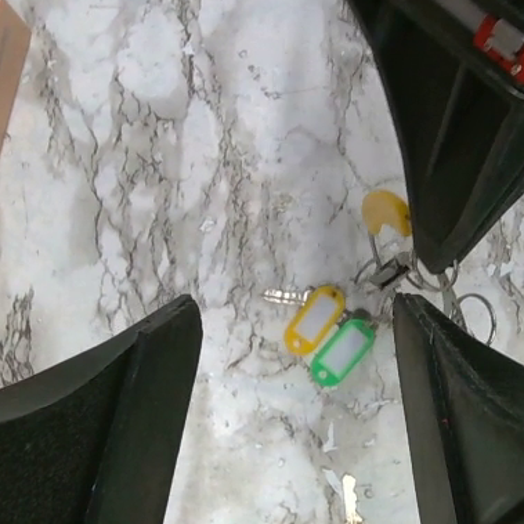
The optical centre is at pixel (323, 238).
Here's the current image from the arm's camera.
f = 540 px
Assuming camera axes x right, y down, z forward, what's the position vector of the green tag with respect to the gripper fingertips, in inches?
1.0, 1.9, 7.9
Give the coordinates of the yellow-tagged key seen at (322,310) relative to where the fingertips meet when the gripper is closed, in inches, camera axes x right, y down, z forward.
0.3, 1.1, 7.9
